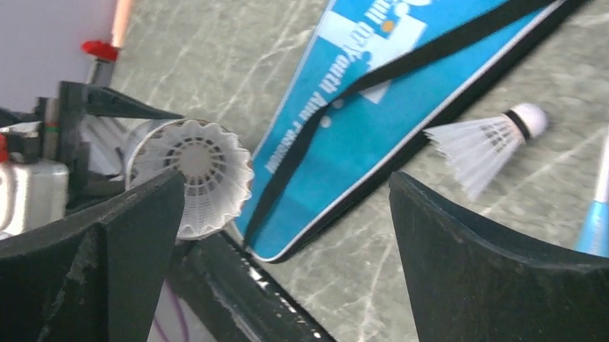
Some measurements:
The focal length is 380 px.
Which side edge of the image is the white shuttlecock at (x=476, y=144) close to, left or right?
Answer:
right
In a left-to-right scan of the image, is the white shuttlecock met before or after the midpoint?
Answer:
after
